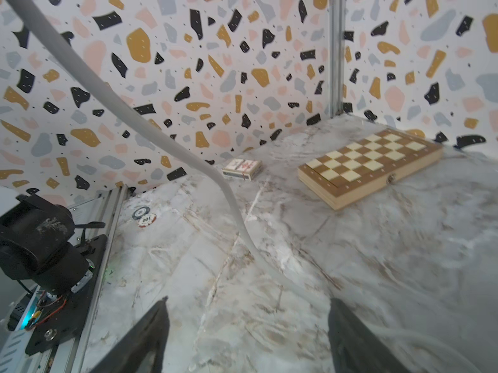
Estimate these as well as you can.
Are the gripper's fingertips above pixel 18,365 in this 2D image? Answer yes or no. yes
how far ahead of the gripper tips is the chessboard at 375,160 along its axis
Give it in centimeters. 32.5
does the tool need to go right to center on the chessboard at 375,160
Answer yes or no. yes
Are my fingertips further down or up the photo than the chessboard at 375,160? down
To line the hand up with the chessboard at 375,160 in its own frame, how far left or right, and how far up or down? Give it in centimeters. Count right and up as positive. 23.6, -4.8
